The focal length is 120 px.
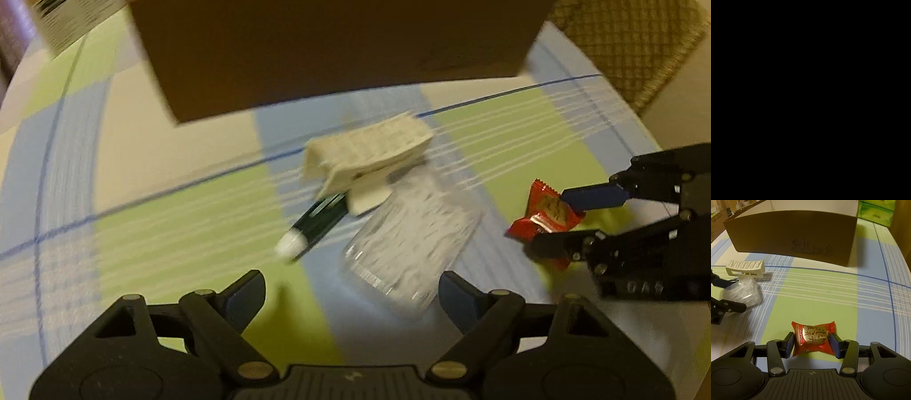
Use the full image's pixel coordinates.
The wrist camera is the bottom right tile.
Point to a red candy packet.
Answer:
(812, 336)

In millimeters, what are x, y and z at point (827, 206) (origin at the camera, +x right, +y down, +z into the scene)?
(56, -324, 329)

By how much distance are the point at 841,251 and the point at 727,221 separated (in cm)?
29.9

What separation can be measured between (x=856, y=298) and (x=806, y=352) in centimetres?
12.8

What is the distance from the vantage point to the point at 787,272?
0.835 ft

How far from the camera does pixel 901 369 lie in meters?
0.046

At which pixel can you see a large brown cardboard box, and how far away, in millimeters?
(796, 233), 217 millimeters

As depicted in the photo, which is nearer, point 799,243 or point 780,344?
point 780,344

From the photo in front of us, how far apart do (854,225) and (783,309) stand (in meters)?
0.187

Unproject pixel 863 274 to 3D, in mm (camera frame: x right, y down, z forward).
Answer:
(112, -54, 241)

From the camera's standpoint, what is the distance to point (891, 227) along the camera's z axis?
462 mm

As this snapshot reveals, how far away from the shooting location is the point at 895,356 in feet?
0.200

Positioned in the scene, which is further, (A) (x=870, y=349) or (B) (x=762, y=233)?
(B) (x=762, y=233)

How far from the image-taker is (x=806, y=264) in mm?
264

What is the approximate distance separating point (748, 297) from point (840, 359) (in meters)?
0.183

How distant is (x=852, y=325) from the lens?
18.6cm

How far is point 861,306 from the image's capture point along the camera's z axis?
0.668 ft

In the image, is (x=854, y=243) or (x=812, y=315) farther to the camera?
(x=854, y=243)

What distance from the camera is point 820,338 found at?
135mm
